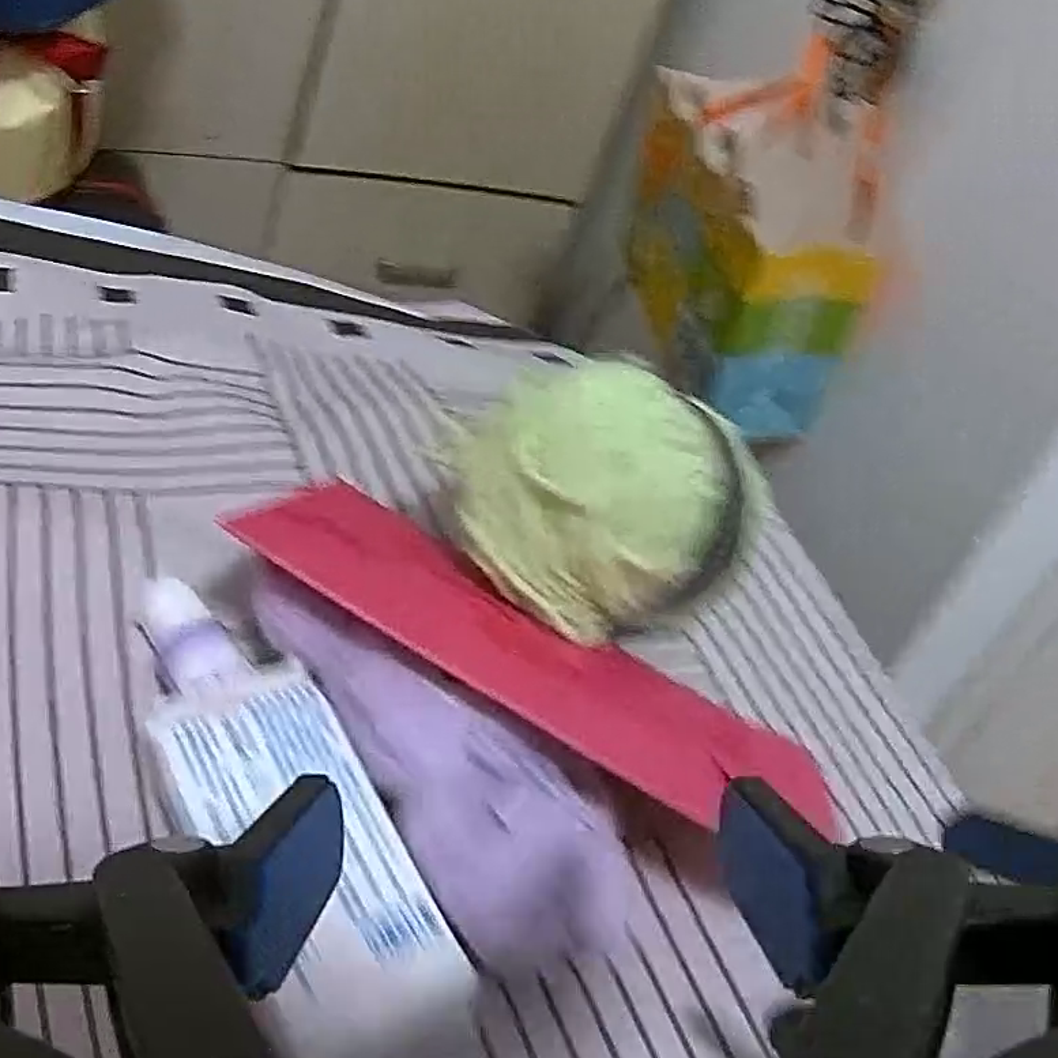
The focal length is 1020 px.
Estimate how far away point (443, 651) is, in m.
0.237
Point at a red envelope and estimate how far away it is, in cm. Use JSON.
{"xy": [658, 737], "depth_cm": 25.9}
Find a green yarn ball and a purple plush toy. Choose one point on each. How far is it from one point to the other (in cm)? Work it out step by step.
Green yarn ball: pixel (605, 503), depth ≈ 26.9 cm
Purple plush toy: pixel (507, 823), depth ≈ 22.5 cm
Offset in the image plane ≈ 7.9 cm
Depth offset = 26.9 - 22.5 = 4.4 cm
Total distance = √(offset in the image plane² + depth offset²) = √(7.9² + 4.4²) = 9.0 cm
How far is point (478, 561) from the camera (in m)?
0.276
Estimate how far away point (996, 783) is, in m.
0.910
